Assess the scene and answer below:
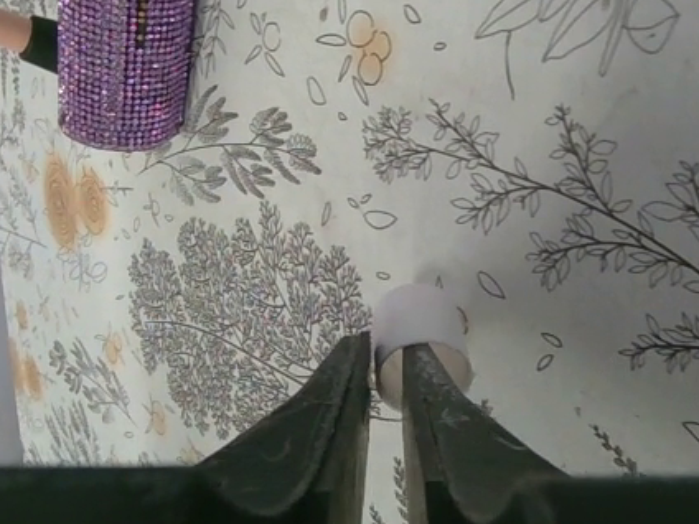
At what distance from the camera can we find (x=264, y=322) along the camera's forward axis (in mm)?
223

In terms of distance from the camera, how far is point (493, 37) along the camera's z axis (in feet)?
0.457

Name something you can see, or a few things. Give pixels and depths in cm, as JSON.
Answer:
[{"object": "small white cap", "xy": [419, 318], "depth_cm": 14.9}]

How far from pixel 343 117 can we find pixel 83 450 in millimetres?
285

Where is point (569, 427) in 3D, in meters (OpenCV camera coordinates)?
(0.044, 0.033, 0.140)

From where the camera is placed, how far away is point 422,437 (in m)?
0.095

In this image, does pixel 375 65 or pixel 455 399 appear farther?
pixel 375 65

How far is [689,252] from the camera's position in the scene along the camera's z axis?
0.116m

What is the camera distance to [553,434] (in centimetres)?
14.4

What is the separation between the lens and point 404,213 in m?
0.167

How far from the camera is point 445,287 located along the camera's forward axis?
0.160 m

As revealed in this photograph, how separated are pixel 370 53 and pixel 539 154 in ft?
0.174

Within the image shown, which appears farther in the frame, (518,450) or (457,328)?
(457,328)

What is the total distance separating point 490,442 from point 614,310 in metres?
0.053

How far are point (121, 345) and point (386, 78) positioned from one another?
0.204m

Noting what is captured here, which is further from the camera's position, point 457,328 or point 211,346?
point 211,346

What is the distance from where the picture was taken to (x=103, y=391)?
0.346 meters

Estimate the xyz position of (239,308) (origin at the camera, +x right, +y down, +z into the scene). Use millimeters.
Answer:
(-35, 15, 234)
